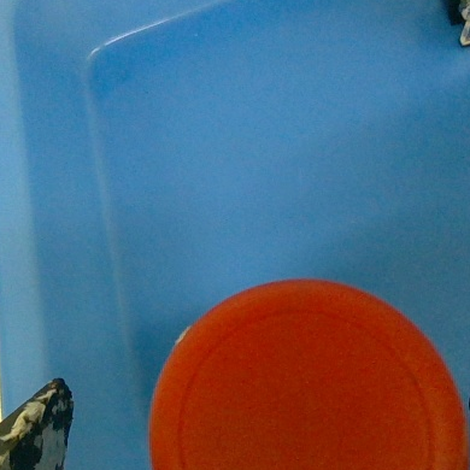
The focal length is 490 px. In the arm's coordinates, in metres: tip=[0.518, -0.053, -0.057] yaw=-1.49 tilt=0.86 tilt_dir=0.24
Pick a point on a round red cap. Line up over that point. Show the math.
Round red cap: at (309, 432)
Where the gripper would land: (270, 394)
Offset right in the image: about 0.008 m
Offset up in the image: about -0.008 m
Image right, in the arm's axes = (cos(yaw), sin(yaw)) = (cos(-1.49), sin(-1.49)) = (0.081, -0.997)
Image up, in the arm's axes = (-sin(yaw), cos(yaw)) = (0.997, 0.081)
Move = offset right * image right + offset up * image up = 0.008 * (0.081, -0.997) + (-0.008) * (0.997, 0.081) = (-0.007, -0.009) m
Goal = tip + move = (0.518, -0.053) + (-0.007, -0.009) = (0.511, -0.062) m
Distance to move = sqrt((-0.007)^2 + (-0.009)^2) = 0.011 m
Lined up already (within 0.02 m)? 0.011 < 0.02, so yes
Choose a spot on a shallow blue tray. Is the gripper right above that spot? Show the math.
Shallow blue tray: at (195, 142)
Where the gripper would land: (270, 394)
Offset right in the image: about -0.023 m
Offset up in the image: about 0.081 m
Image right, in the arm's axes = (cos(yaw), sin(yaw)) = (cos(-1.49), sin(-1.49)) = (0.081, -0.997)
Image up, in the arm's axes = (-sin(yaw), cos(yaw)) = (0.997, 0.081)
Move = offset right * image right + offset up * image up = -0.023 * (0.081, -0.997) + 0.081 * (0.997, 0.081) = (0.079, 0.029) m
Goal = tip + move = (0.518, -0.053) + (0.079, 0.029) = (0.597, -0.024) m
Distance to move = sqrt(0.079^2 + 0.029^2) = 0.084 m
Lined up (within 0.02 m)? 0.084 >= 0.02, so no
